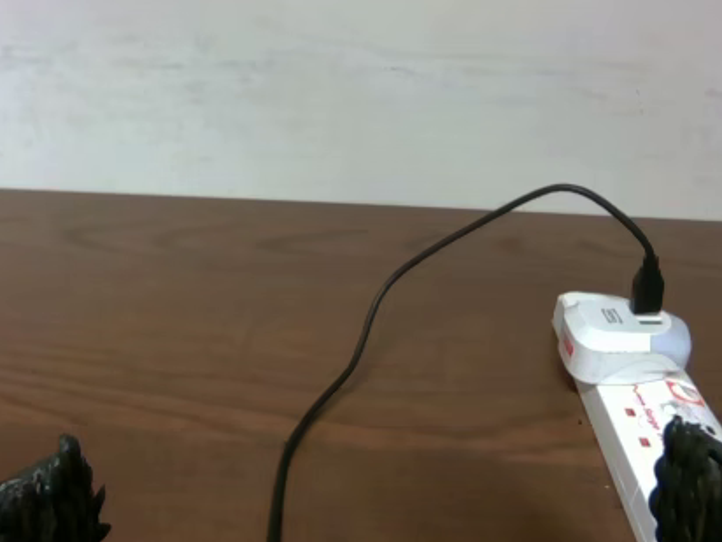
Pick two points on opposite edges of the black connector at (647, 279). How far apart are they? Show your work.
True size: about 3.4 cm
Endpoints: (647, 255), (647, 313)
Size in pixels = 313 - 255 = 58 px
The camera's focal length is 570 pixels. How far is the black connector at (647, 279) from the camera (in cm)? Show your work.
Depth = focal length * true size / size in pixels = 570 * 3.4 / 58 = 33.4 cm
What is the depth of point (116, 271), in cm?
49.3
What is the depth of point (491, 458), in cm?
31.8
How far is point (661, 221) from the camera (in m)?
0.592
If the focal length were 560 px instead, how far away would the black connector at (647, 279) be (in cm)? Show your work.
Depth = focal length * true size / size in pixels = 560 * 3.4 / 58 = 32.8 cm
